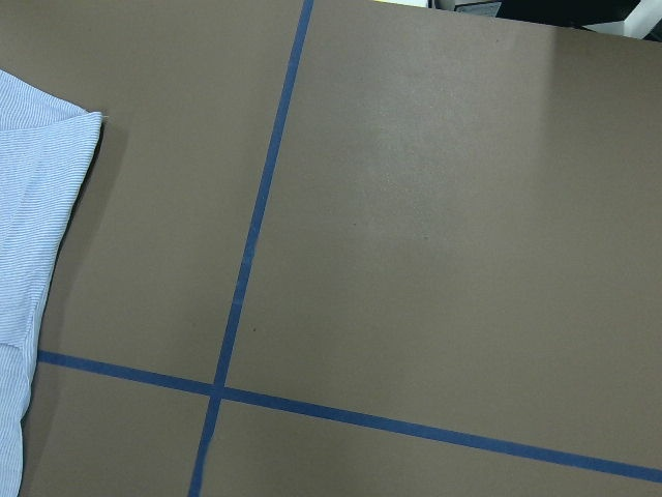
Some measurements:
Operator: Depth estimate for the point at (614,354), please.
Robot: The depth is 41.0 cm.
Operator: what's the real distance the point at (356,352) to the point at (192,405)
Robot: Best guess: 14.7 cm.
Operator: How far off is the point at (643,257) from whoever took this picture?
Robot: Close to 42.7 cm.
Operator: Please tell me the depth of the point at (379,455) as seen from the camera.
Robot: 39.9 cm from the camera.
